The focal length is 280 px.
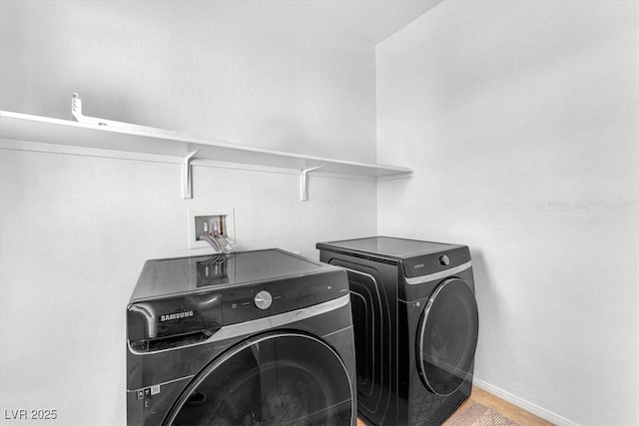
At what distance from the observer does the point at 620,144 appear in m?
1.19

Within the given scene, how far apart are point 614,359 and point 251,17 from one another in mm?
2501

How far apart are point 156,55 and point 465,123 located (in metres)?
1.74

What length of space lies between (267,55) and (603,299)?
6.99 ft

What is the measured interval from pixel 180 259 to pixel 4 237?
23.5 inches

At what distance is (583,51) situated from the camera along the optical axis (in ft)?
4.18

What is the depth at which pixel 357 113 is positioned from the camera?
2.17m

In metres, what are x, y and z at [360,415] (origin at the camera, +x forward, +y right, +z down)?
(1.45, 0.22, 1.06)

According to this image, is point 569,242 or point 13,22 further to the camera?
point 569,242

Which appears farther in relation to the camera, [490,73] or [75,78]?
[490,73]

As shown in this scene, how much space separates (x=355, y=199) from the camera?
6.92 feet

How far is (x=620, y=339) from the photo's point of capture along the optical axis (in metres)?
1.20

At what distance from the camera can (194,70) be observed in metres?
1.43

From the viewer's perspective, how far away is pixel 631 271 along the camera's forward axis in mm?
1166

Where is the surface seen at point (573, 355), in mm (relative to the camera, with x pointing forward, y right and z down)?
(1319, 1211, 681)

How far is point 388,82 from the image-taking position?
2178mm

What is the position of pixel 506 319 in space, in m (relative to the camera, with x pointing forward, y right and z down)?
(1.55, 1.05, 0.60)

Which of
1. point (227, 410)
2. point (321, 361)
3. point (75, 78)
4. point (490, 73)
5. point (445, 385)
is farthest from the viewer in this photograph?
point (490, 73)

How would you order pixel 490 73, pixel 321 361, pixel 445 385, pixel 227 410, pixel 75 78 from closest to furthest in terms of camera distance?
pixel 227 410 → pixel 321 361 → pixel 75 78 → pixel 445 385 → pixel 490 73

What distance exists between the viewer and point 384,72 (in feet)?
7.25

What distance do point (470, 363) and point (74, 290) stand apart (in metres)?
1.94

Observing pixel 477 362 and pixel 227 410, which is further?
pixel 477 362

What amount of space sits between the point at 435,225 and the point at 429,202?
0.17 meters
